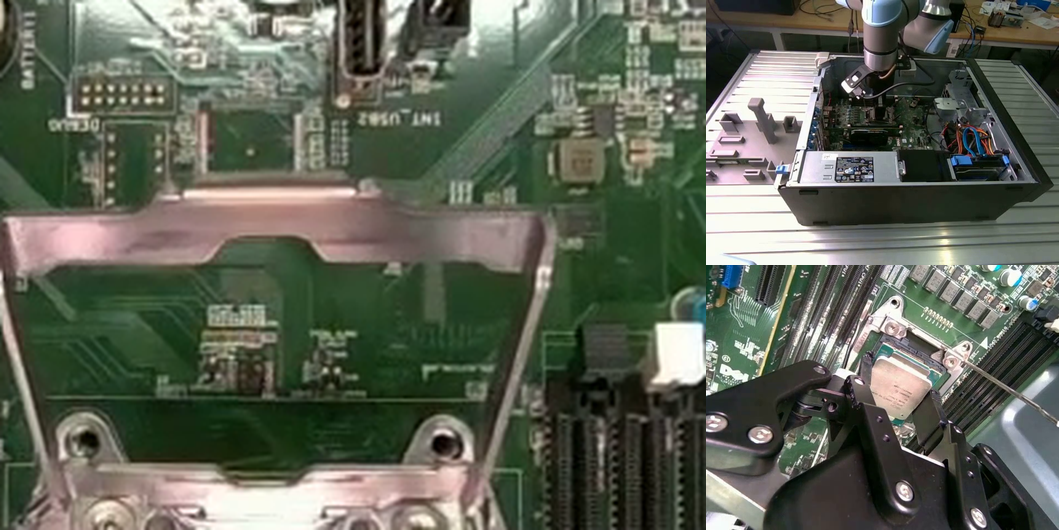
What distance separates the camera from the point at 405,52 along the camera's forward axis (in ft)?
0.564

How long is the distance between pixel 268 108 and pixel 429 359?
47 mm

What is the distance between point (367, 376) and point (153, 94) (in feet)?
0.183

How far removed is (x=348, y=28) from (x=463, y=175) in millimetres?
30

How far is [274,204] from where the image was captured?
16.1 centimetres

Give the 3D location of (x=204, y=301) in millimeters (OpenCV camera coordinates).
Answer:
(-24, 6, 165)

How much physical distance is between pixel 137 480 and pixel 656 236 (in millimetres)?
89

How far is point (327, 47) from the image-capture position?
17.1cm

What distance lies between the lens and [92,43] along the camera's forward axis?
0.549ft

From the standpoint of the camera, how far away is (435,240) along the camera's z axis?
16.9 centimetres

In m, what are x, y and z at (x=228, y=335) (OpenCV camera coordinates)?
(-0.020, 0.011, 0.165)

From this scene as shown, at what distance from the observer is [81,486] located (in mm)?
156

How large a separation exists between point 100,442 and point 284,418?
2.9cm

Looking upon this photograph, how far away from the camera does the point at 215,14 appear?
16.9 cm

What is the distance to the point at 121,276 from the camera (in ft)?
0.539

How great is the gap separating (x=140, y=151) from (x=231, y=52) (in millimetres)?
22

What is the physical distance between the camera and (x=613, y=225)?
0.173m

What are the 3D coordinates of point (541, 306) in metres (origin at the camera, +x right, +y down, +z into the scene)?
(0.028, 0.006, 0.169)
